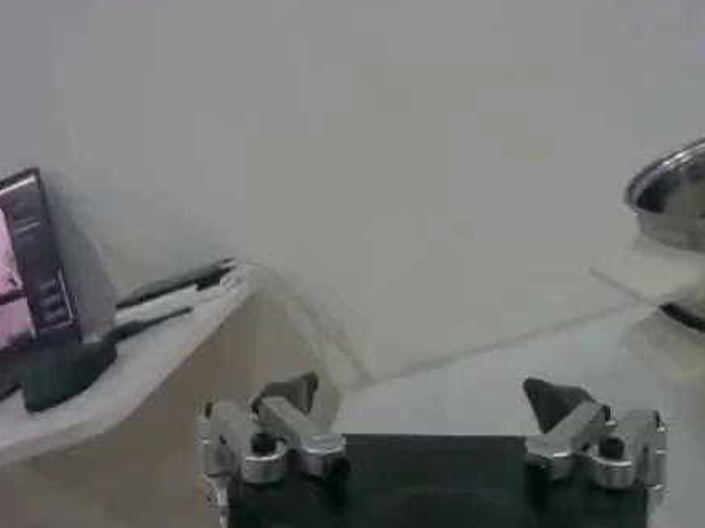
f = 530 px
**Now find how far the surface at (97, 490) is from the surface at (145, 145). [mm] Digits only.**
592

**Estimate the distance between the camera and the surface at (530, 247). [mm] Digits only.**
680

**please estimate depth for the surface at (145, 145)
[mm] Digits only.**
759

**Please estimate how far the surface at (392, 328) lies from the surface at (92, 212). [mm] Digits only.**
472

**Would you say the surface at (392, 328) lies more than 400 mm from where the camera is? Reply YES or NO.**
YES

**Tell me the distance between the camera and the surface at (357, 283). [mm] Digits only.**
749

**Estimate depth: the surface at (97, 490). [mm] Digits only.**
935

